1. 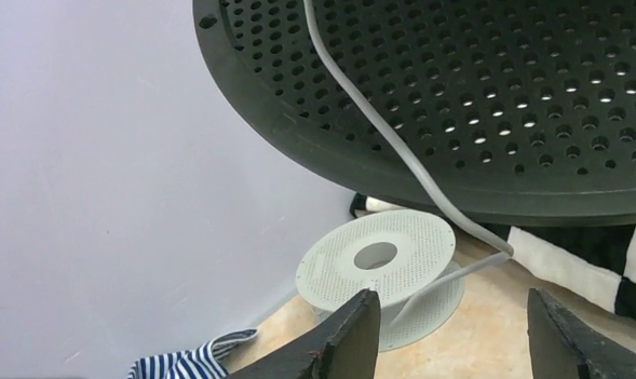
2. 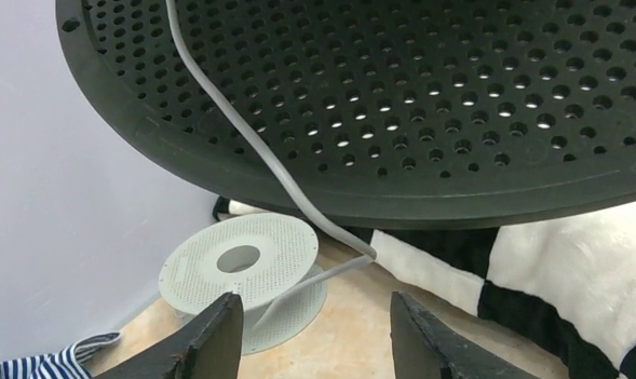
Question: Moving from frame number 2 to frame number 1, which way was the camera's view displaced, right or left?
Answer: Left.

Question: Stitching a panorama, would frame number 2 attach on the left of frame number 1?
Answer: No.

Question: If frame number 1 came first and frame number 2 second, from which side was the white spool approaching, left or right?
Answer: Right.

